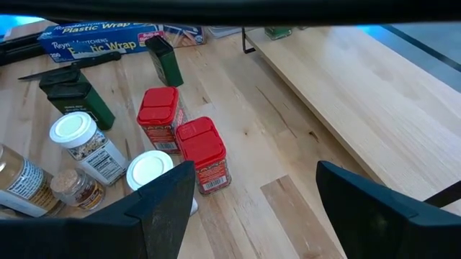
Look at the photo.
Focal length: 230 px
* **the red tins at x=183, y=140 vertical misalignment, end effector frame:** 5 cm down
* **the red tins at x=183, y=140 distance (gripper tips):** 18 cm
